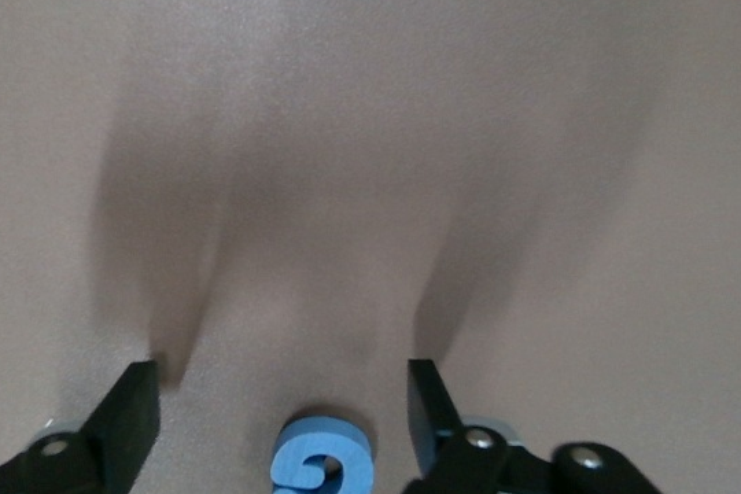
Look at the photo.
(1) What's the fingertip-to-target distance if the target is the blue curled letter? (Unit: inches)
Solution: 0.8
